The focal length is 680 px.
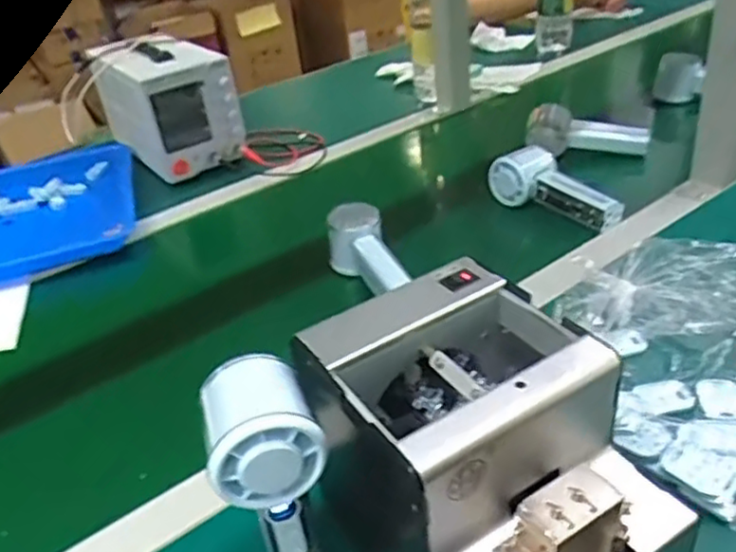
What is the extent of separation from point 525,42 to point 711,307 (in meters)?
0.74

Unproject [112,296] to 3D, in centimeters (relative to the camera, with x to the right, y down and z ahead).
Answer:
(-29.5, 2.4, 78.4)

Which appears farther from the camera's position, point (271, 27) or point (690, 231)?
point (271, 27)

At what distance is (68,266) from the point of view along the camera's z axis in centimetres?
74.9

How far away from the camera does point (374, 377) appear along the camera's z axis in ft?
1.20

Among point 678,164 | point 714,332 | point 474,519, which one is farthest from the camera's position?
point 678,164

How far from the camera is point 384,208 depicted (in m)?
1.12

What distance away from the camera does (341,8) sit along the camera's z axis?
9.142ft

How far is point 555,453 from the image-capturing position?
0.36 metres

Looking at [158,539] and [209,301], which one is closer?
[158,539]

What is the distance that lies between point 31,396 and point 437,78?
672mm

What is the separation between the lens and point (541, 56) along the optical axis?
1179 millimetres

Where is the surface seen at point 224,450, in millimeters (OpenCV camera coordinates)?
(-67, 82, 317)

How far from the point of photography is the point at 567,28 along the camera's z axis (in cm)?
113.7

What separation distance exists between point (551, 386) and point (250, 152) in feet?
2.28

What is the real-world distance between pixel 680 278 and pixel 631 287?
42 millimetres

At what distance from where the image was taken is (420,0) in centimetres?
94.2

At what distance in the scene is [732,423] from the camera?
18.25 inches

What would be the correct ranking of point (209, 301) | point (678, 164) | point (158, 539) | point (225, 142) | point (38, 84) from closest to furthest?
point (158, 539) → point (209, 301) → point (225, 142) → point (678, 164) → point (38, 84)

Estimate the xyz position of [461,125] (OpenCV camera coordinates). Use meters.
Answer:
(0.141, -0.227, 1.025)

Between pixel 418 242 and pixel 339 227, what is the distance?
1.463ft

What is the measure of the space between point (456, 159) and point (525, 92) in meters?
0.15

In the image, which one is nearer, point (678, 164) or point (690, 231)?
point (690, 231)
